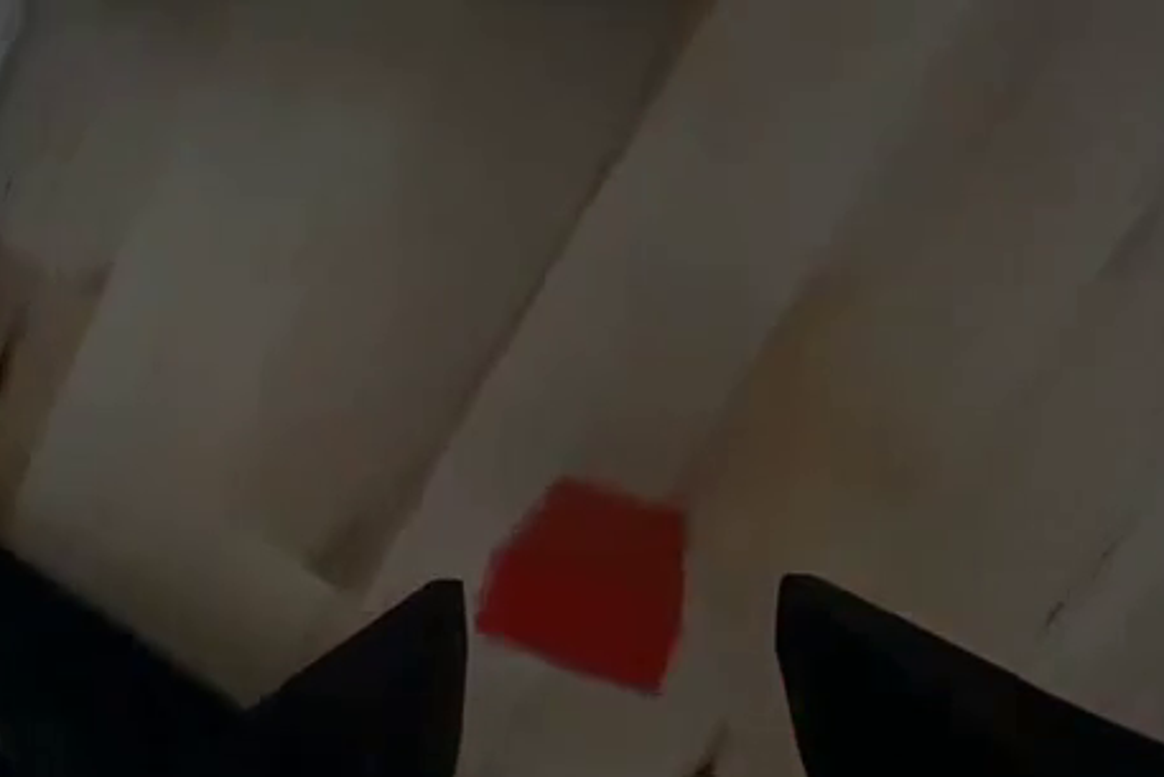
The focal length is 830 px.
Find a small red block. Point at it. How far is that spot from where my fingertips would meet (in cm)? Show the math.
Where the fingertips would meet: pixel (627, 611), depth ≈ 11.0 cm
Small red block: pixel (592, 587), depth ≈ 13.8 cm
Forward = object depth - fingertip depth = 13.8 - 11.0 = 2.8 cm
Right of the fingertips ≈ -0.3 cm
Down from the fingertips ≈ 0.1 cm
Total distance = √(forward² + right² + down²) = √(2.8² + (-0.3)² + 0.1²) = 2.8 cm
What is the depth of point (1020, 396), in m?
0.169
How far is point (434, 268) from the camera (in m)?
0.185
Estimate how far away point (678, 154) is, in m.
0.171
